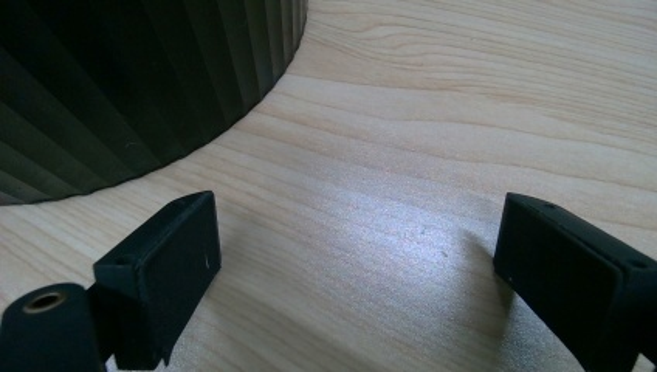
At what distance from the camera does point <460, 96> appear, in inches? 5.1 in from the camera.
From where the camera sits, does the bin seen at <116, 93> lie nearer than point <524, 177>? Yes
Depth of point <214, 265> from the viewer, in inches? 3.6 in.
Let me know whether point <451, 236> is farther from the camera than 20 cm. No
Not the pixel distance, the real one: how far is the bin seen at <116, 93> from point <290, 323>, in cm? I'd say 7.4 cm.
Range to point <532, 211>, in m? Point <532, 211> sits about 0.074 m away.
